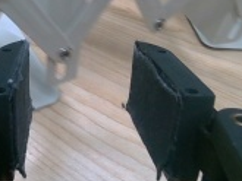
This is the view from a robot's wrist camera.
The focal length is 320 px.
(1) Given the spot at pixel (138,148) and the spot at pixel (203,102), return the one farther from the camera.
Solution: the spot at pixel (138,148)
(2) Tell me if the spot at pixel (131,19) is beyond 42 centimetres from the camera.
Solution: no
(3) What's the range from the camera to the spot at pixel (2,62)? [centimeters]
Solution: approximately 8.7 centimetres
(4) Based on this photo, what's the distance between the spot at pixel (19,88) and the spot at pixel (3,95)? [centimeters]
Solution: approximately 1.0 centimetres
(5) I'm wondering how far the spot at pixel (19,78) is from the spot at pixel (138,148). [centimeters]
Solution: approximately 13.4 centimetres
